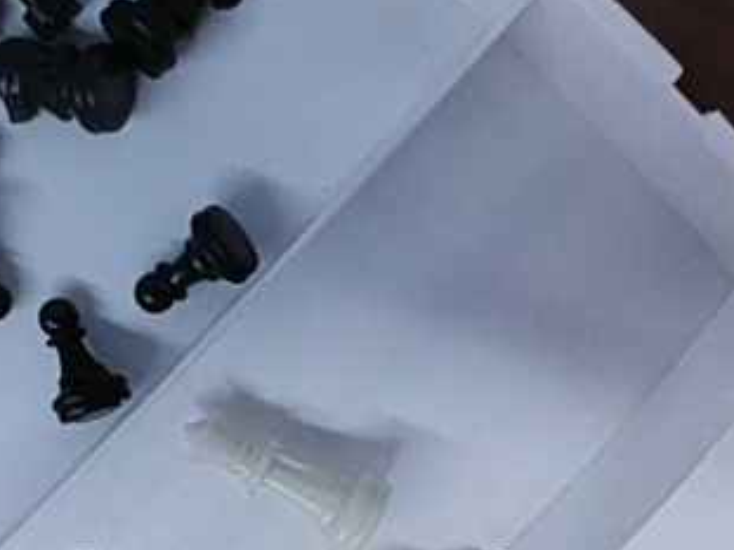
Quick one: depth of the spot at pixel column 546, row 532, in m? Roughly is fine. 0.16m.
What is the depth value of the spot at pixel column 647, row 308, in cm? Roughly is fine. 17cm.
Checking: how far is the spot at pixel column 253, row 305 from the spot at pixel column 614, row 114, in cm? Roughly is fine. 8cm.
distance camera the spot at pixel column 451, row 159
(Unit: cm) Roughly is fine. 16cm.
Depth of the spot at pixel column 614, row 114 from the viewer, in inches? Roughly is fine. 6in.
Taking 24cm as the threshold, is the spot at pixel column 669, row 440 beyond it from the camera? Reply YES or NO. NO.
